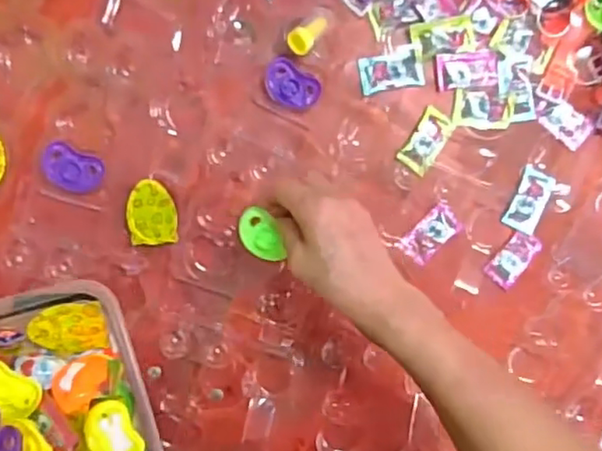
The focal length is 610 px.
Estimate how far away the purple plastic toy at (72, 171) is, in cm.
49.8
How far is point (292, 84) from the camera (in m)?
0.504
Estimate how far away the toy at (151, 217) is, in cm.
50.3
